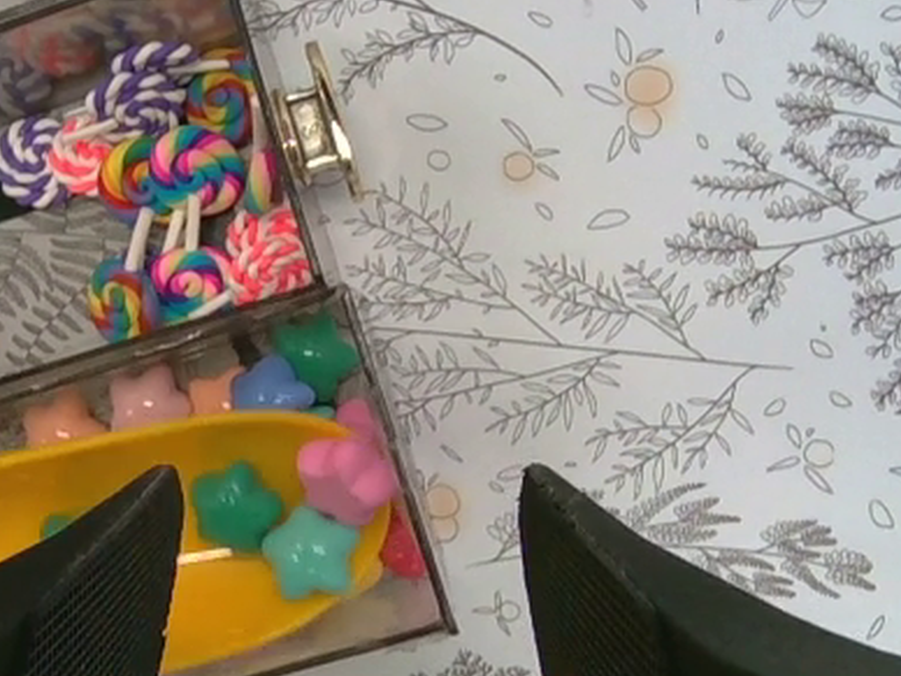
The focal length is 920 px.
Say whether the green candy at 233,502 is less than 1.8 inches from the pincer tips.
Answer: no
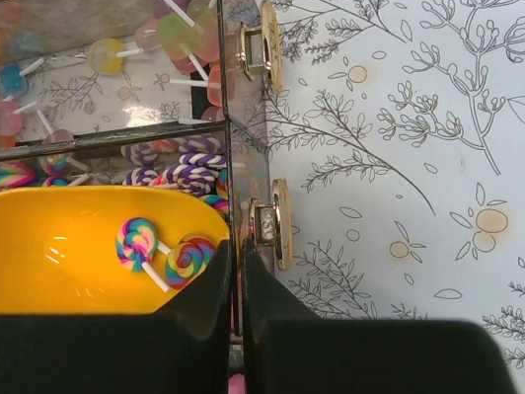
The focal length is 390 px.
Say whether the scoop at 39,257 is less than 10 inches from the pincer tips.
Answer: yes
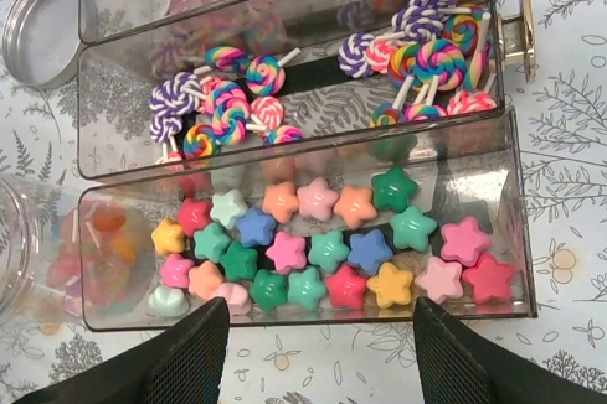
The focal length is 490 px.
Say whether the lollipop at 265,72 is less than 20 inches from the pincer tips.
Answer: yes
